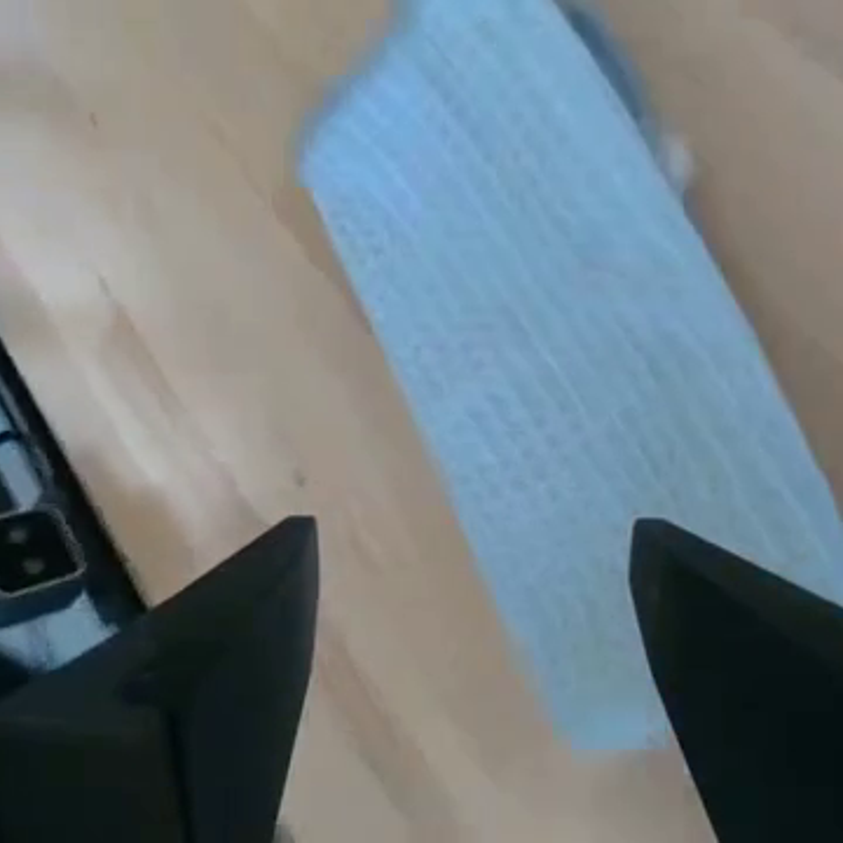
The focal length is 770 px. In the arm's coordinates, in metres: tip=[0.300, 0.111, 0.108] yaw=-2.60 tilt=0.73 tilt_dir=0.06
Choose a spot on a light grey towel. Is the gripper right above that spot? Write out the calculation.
Light grey towel: pixel (565, 331)
Going straight down, the gripper lands at: (696, 488)
Gap right in the picture ≈ -0.034 m
Gap up in the picture ≈ 0.038 m
Picture right, in the arm's axes = (cos(yaw), sin(yaw)) = (cos(-2.60), sin(-2.60)) = (-0.857, -0.516)
Picture up, in the arm's axes = (-sin(yaw), cos(yaw)) = (0.516, -0.857)
Move = gap right · picture right + gap up · picture up = -0.034 · (-0.857, -0.516) + 0.038 · (0.516, -0.857) = (0.049, -0.015) m
New position = tip + move = (0.300, 0.111) + (0.049, -0.015) = (0.349, 0.096) m
Length of the move = √(0.049² + (-0.015)²) = 0.051 m
Lined up (within 0.02 m)? 0.051 ≥ 0.02, so no
